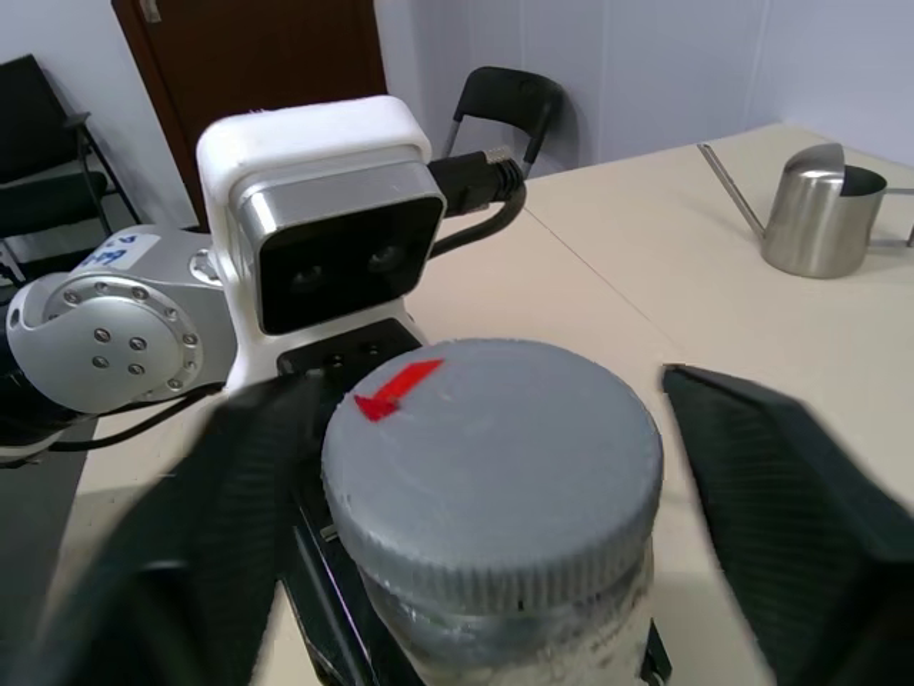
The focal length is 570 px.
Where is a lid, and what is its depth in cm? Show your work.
Position in the image: (493, 456)
Edges: (324, 477), (660, 477)
Size in the image = 660 - 324 = 336 px
Real size: about 4.3 cm
Distance = focal length * real size / size in the image = 570 * 4.3 / 336 = 7.3 cm
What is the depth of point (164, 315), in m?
0.193
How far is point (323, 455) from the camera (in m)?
0.080
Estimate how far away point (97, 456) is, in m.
0.357
